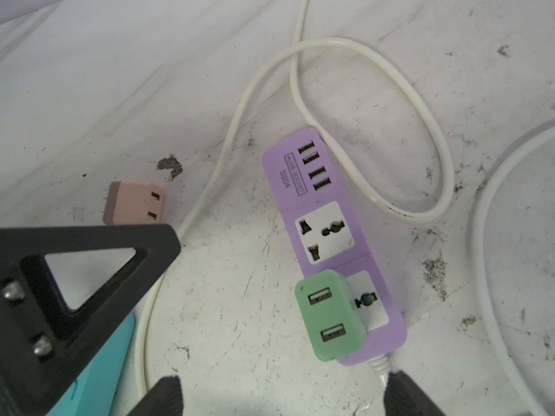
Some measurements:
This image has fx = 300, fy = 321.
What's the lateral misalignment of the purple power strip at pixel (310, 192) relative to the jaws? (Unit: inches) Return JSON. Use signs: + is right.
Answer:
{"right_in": 1.0}
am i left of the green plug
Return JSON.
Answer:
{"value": true}
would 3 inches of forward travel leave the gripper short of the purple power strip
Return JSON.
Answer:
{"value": true}
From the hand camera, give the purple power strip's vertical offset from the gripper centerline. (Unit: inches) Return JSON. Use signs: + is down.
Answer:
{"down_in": -0.1}
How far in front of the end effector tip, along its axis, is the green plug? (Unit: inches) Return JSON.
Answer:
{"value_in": 2.4}
